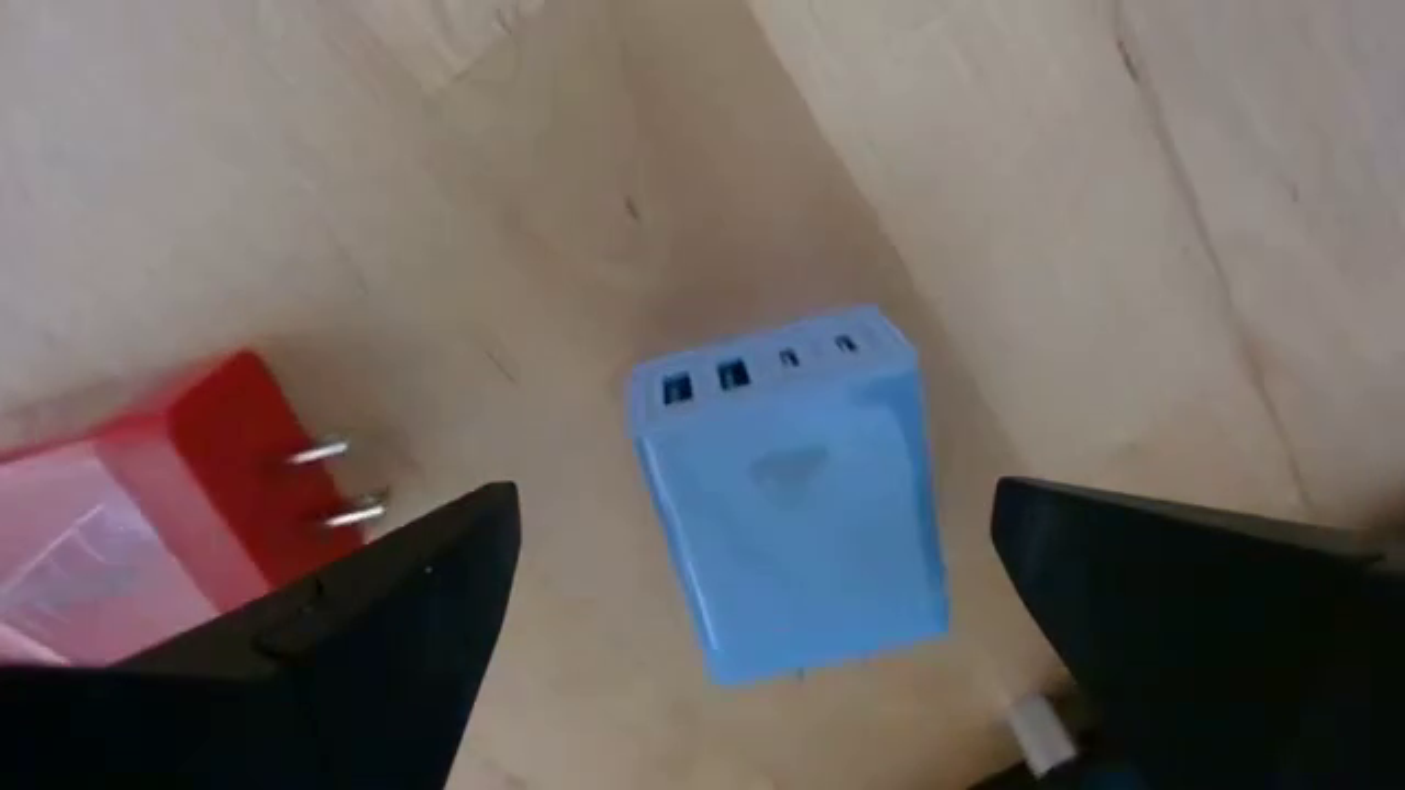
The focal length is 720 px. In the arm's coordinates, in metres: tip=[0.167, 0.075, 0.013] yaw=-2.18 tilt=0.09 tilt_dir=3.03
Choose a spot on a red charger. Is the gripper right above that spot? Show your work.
Red charger: at (172, 512)
Where the gripper would land: (768, 512)
Offset right in the picture: about -0.088 m
Offset up in the picture: about 0.003 m
Picture right, in the arm's axes = (cos(yaw), sin(yaw)) = (cos(-2.18), sin(-2.18)) = (-0.572, -0.820)
Picture up, in the arm's axes = (-sin(yaw), cos(yaw)) = (0.820, -0.572)
Move = offset right * picture right + offset up * picture up = -0.088 * (-0.572, -0.820) + 0.003 * (0.820, -0.572) = (0.053, 0.070) m
New position = tip + move = (0.167, 0.075) + (0.053, 0.070) = (0.220, 0.145) m
Distance to move = sqrt(0.053^2 + 0.070^2) = 0.088 m
Lined up (within 0.02 m)? 0.088 >= 0.02, so no
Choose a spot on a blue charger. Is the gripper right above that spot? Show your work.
Blue charger: at (778, 415)
Where the gripper would land: (768, 512)
Offset right in the picture: about 0.000 m
Offset up in the picture: about 0.017 m
Picture right, in the arm's axes = (cos(yaw), sin(yaw)) = (cos(-2.18), sin(-2.18)) = (-0.572, -0.820)
Picture up, in the arm's axes = (-sin(yaw), cos(yaw)) = (0.820, -0.572)
Move = offset right * picture right + offset up * picture up = 0.000 * (-0.572, -0.820) + 0.017 * (0.820, -0.572) = (0.014, -0.010) m
New position = tip + move = (0.167, 0.075) + (0.014, -0.010) = (0.181, 0.065) m
Distance to move = sqrt(0.014^2 + (-0.010)^2) = 0.017 m
Lined up (within 0.02 m)? 0.017 < 0.02, so yes
